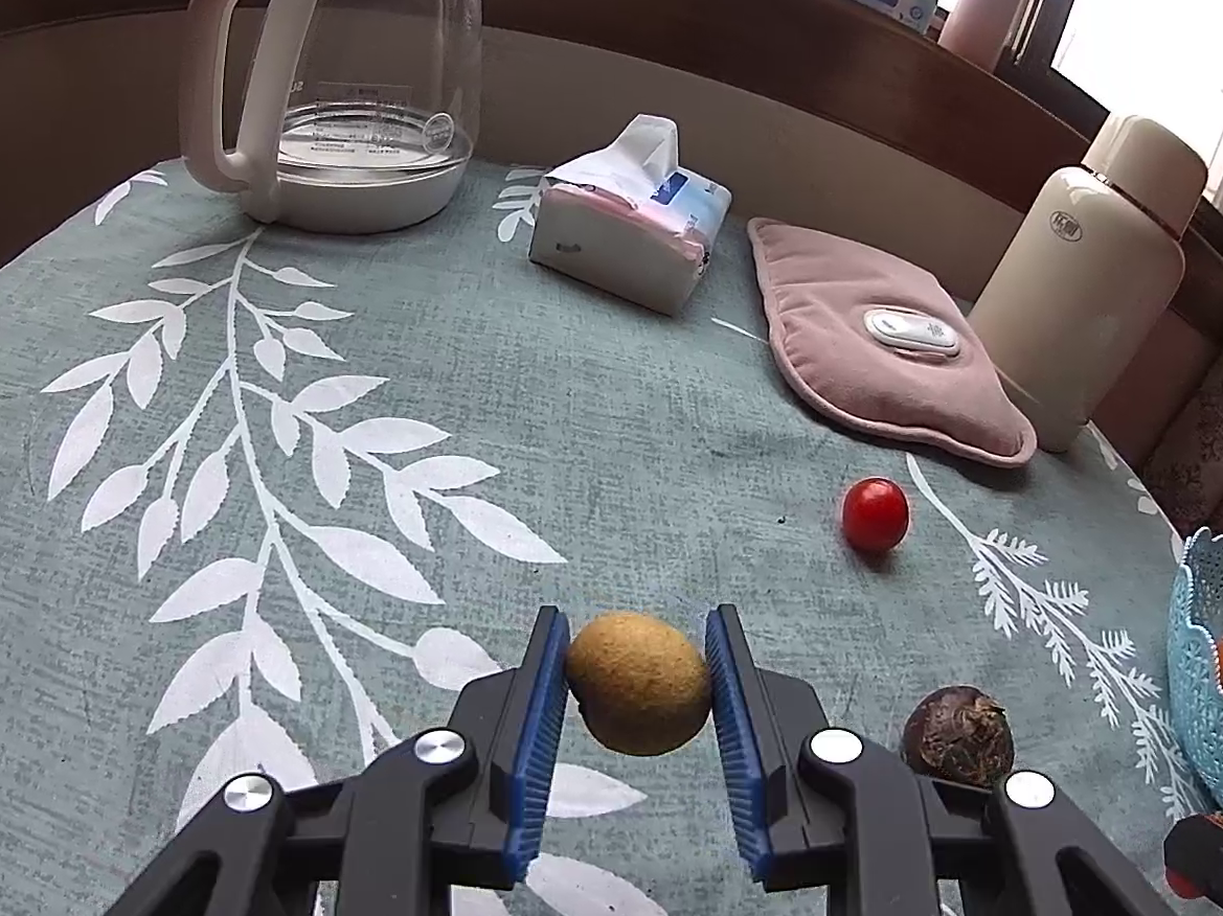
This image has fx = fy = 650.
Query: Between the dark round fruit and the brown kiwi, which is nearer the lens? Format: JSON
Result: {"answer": "brown kiwi"}
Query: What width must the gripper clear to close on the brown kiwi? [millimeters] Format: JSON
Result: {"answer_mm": 24}
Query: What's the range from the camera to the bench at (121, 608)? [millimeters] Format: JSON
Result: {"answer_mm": 134}
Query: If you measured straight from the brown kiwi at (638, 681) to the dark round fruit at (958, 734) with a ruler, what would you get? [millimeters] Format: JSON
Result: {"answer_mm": 125}
